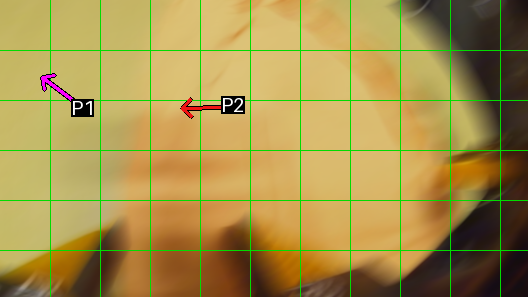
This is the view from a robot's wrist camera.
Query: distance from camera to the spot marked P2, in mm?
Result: 179mm
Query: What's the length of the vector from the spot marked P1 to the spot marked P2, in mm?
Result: 151mm
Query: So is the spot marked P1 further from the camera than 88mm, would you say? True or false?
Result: True
